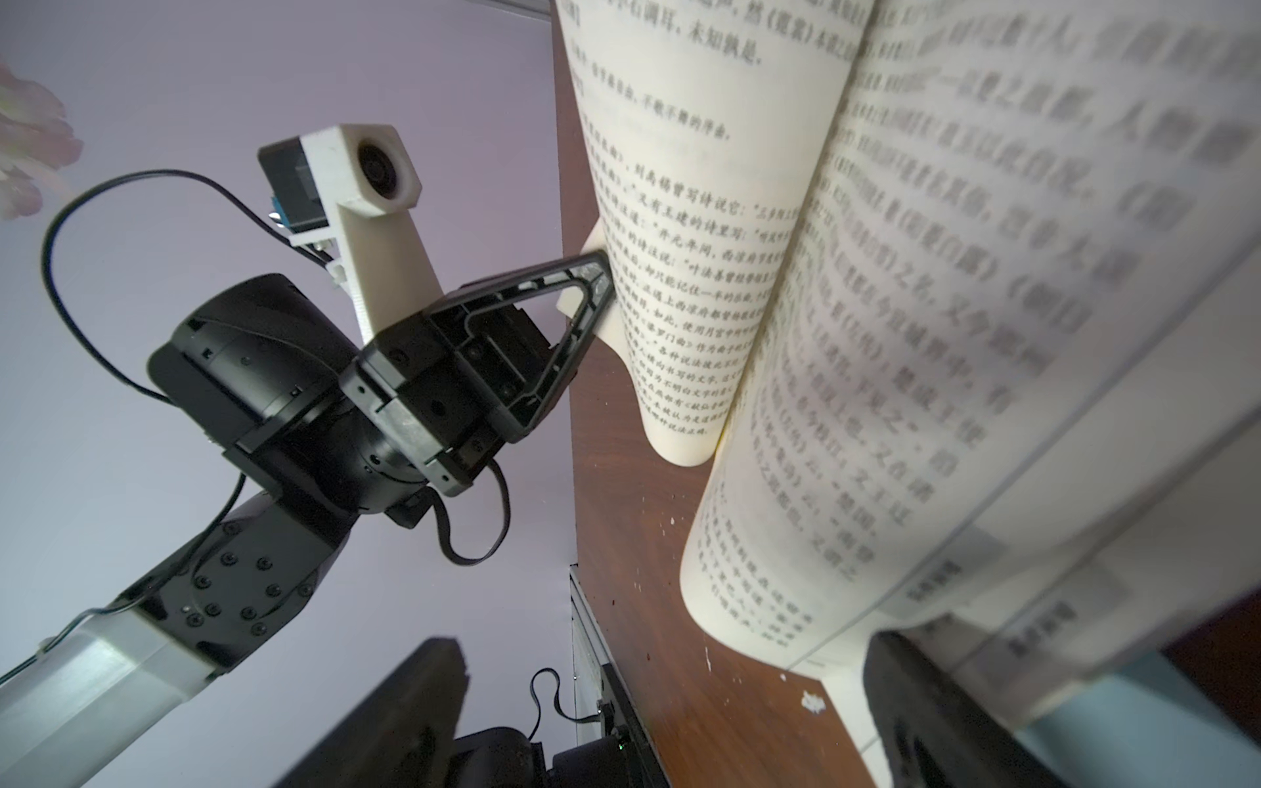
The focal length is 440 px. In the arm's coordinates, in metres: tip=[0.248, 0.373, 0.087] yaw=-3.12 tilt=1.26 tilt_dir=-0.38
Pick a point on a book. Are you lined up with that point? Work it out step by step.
Book: at (930, 228)
Going straight down, the gripper lands at: (794, 615)
Error right in the image ≈ 0.033 m
Error up in the image ≈ 0.078 m
Image right, in the arm's axes = (cos(yaw), sin(yaw)) = (cos(-3.12), sin(-3.12)) = (-1.000, -0.022)
Image up, in the arm's axes = (-sin(yaw), cos(yaw)) = (0.022, -1.000)
Move = error right · image right + error up · image up = 0.033 · (-1.000, -0.022) + 0.078 · (0.022, -1.000) = (-0.031, -0.079) m
New position = tip + move = (0.248, 0.373) + (-0.031, -0.079) = (0.217, 0.294) m
Length of the move = √((-0.031)² + (-0.079)²) = 0.085 m
Lined up (within 0.02 m)? 0.085 ≥ 0.02, so no
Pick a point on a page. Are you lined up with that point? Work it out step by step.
Page: at (707, 83)
Going straight down, the gripper lands at: (794, 615)
Error right in the image ≈ -0.005 m
Error up in the image ≈ 0.114 m
Image right, in the arm's axes = (cos(yaw), sin(yaw)) = (cos(-3.12), sin(-3.12)) = (-1.000, -0.022)
Image up, in the arm's axes = (-sin(yaw), cos(yaw)) = (0.022, -1.000)
Move = error right · image right + error up · image up = -0.005 · (-1.000, -0.022) + 0.114 · (0.022, -1.000) = (0.008, -0.114) m
New position = tip + move = (0.248, 0.373) + (0.008, -0.114) = (0.256, 0.259) m
Length of the move = √(0.008² + (-0.114)²) = 0.114 m
Lined up (within 0.02 m)? 0.114 ≥ 0.02, so no
